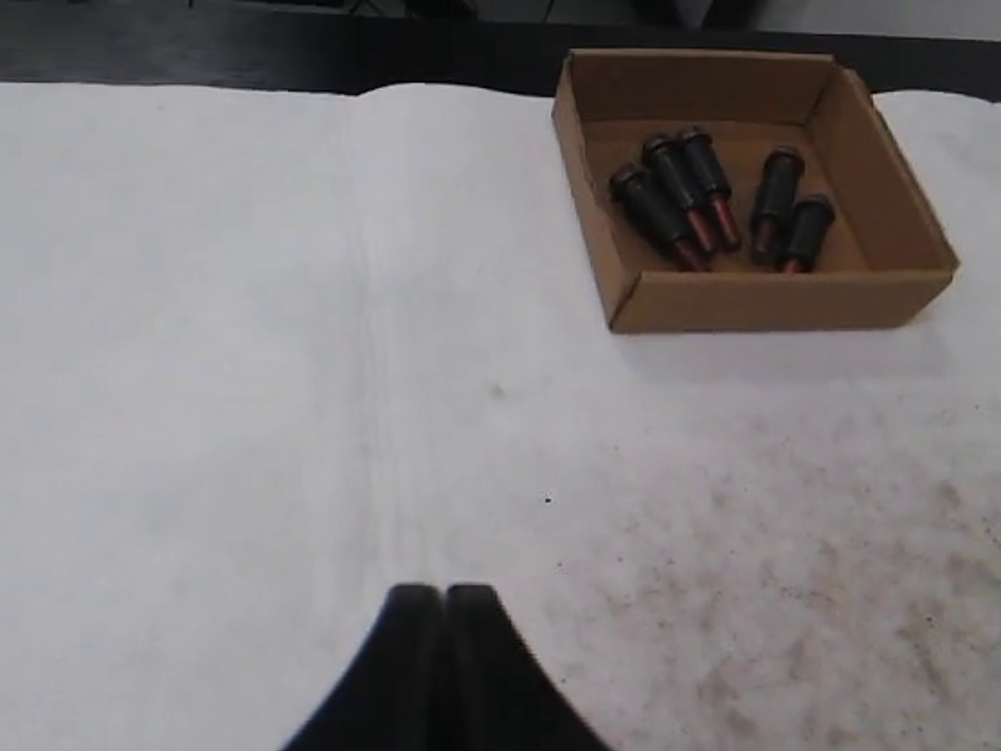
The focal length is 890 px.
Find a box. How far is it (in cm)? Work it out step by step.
Pixel: (883, 215)
Opposite edges: (572, 192), (918, 187)
Apparent size = √((918 − 572)² + (192 − 187)²) = 346 px
Physical size ≈ 16.9 cm
Distance from the camera = focal length × physical size / apparent size = 890 × 16.9 / 346 = 43.5 cm
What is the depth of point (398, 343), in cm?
39.3
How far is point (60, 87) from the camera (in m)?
0.455
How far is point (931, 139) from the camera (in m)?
0.521
